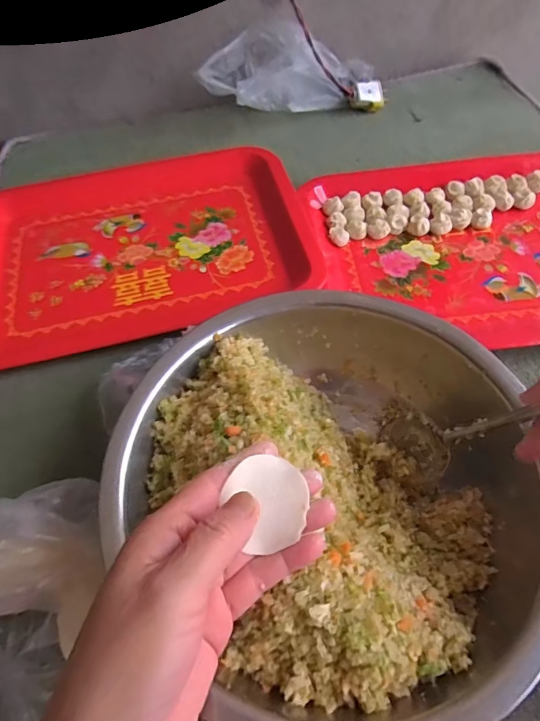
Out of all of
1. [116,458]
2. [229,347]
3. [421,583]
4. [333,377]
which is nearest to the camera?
[421,583]

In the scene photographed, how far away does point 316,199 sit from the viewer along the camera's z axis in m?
0.524

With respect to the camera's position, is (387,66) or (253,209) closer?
(253,209)

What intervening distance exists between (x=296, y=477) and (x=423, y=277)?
305 millimetres

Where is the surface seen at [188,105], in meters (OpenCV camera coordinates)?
(-0.120, -0.377, 0.663)

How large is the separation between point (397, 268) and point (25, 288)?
39.7cm

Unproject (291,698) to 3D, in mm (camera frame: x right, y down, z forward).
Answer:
(11, 175, 233)

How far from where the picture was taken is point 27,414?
384 millimetres

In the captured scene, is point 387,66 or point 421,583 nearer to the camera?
point 421,583

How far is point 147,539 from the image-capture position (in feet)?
0.623

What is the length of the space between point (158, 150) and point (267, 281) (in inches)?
12.09

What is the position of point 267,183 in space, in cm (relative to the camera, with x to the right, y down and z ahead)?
(-0.3, -21.1, 53.4)

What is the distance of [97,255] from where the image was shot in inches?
19.84

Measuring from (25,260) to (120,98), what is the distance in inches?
11.87

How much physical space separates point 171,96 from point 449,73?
1.403ft

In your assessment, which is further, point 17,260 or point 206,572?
point 17,260

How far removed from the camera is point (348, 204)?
1.696 ft

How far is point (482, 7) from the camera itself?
0.667m

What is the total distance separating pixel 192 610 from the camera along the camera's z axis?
0.167 meters

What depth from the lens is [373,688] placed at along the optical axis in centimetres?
22.9

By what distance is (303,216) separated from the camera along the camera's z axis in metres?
0.489

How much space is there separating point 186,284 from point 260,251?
9.0 centimetres

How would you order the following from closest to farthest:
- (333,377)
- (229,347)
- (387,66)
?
(229,347) → (333,377) → (387,66)
